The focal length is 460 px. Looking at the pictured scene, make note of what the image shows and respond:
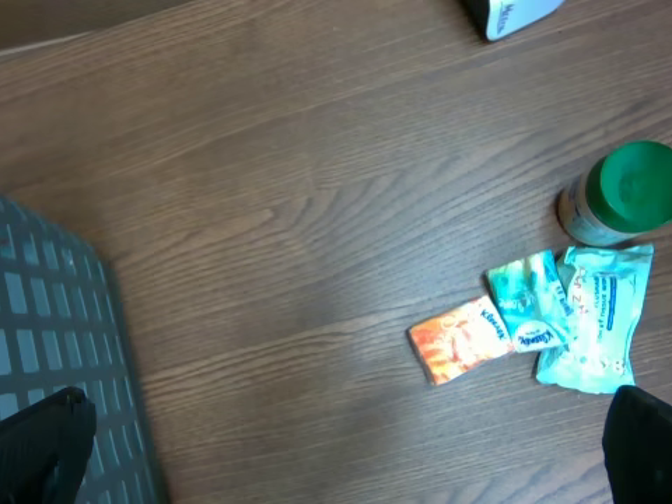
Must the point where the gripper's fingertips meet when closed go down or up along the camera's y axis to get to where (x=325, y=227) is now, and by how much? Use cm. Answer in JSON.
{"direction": "up", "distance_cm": 5.7}

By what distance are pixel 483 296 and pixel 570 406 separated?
11.7 centimetres

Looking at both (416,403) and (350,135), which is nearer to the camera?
(416,403)

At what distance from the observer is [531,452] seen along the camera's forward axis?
38.2 centimetres

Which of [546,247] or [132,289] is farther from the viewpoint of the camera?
[132,289]

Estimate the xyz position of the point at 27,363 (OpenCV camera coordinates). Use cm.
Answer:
(-17.8, 6.4, 26.0)

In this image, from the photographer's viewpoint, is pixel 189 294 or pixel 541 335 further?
pixel 189 294

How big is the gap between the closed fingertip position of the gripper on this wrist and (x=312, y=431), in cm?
33.2

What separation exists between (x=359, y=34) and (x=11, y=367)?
41.4cm

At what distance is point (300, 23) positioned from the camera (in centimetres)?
47.5

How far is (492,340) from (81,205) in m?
0.415

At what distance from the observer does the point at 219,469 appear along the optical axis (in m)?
0.404

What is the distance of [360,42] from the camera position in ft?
1.524

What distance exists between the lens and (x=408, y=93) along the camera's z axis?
0.449 meters

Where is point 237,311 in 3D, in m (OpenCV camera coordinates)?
(-0.093, 0.056, 0.427)

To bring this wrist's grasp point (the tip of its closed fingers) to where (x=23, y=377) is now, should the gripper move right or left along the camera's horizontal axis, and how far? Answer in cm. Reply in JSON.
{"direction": "left", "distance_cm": 17.5}

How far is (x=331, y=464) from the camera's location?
15.58 inches

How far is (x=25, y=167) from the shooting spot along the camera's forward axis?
475 millimetres

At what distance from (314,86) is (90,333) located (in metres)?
0.306

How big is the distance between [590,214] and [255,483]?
1.182 ft

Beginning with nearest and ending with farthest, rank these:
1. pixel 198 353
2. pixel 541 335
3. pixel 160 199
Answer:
pixel 541 335 → pixel 198 353 → pixel 160 199

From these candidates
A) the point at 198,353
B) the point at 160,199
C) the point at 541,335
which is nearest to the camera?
the point at 541,335

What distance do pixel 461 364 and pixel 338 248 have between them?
0.491 ft

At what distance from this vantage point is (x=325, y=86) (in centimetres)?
45.9

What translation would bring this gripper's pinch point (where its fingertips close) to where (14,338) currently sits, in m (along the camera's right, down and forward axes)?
(-0.182, 0.015, 0.161)

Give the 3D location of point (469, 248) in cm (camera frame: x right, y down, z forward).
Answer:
(12.2, -0.3, 41.7)

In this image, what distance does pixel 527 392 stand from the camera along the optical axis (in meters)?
0.391
